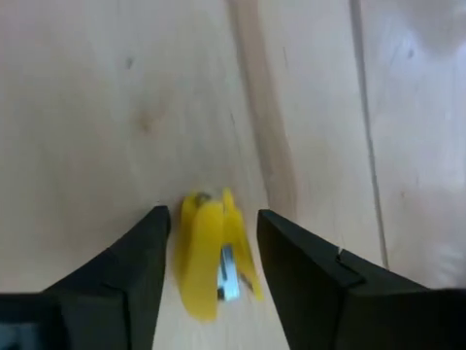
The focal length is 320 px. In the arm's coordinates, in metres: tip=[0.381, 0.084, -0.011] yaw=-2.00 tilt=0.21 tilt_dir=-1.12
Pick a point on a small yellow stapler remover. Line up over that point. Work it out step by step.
Small yellow stapler remover: at (213, 249)
Spot straight below the gripper: (218, 228)
Gap right in the image ≈ -0.005 m
Gap up in the image ≈ 0.000 m
Image right, in the arm's axes = (cos(yaw), sin(yaw)) = (cos(-2.00), sin(-2.00)) = (-0.416, -0.909)
Image up, in the arm's axes = (-sin(yaw), cos(yaw)) = (0.909, -0.416)
Move = gap right × image right + gap up × image up = -0.005 × (-0.416, -0.909) + 0.000 × (0.909, -0.416) = (0.002, 0.005) m
New position = tip + move = (0.381, 0.084) + (0.002, 0.005) = (0.383, 0.089) m
Distance to move = √(0.002² + 0.005²) = 0.005 m
Lined up to begin with (within 0.02 m)? 0.005 < 0.02, so yes
